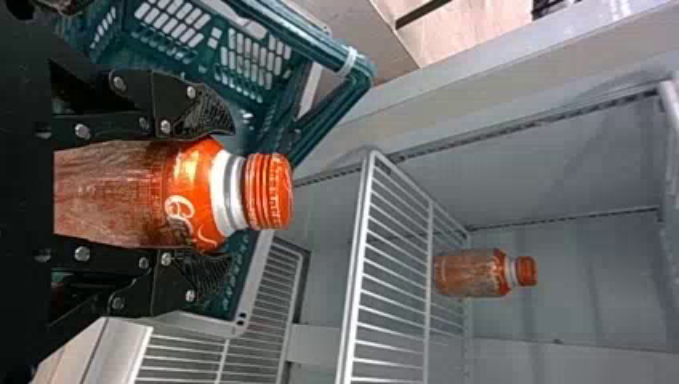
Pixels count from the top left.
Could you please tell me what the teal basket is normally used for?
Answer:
Carrying shopping or other items
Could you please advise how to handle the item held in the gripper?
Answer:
Please keep a firm but gentle grip around its body so that it neither slips nor gets crushed.
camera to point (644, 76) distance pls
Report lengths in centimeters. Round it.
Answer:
approximately 29 centimeters
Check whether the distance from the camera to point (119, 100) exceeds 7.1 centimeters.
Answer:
yep
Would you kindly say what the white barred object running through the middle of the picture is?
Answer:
A white wire shelf
